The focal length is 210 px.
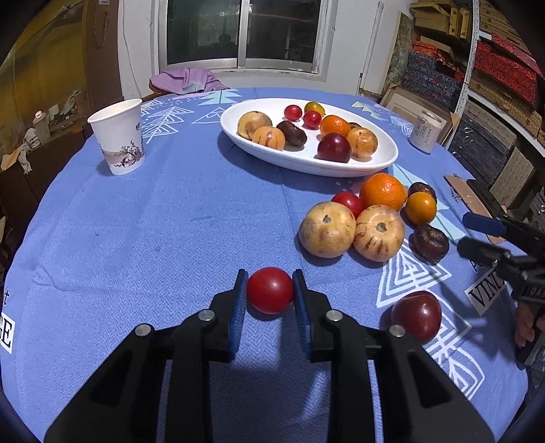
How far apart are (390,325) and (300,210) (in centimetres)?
12.5

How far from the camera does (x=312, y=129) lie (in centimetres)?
31.3

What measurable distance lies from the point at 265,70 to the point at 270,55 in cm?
15.3

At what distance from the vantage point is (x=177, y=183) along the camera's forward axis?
0.665ft

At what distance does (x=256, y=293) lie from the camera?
11.0 cm

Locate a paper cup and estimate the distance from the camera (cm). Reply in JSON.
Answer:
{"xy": [119, 136], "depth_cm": 17.8}

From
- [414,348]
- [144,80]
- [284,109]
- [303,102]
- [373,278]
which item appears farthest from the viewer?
[144,80]

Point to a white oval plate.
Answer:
[382,164]

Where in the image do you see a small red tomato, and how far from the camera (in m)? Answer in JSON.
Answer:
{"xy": [270, 290], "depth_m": 0.108}

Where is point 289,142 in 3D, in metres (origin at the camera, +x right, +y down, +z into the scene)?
(0.027, -0.108, 0.262)

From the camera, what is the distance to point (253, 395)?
0.086m

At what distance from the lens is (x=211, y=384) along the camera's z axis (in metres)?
0.089

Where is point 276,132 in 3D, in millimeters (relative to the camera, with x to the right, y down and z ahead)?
(8, -104, 220)

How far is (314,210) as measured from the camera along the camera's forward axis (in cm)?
15.4

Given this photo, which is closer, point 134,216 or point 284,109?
point 134,216

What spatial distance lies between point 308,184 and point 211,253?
0.413ft

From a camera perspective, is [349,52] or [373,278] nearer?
[373,278]

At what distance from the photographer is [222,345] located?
0.062 m

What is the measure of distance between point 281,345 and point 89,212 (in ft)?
0.728

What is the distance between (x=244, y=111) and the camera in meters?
0.301
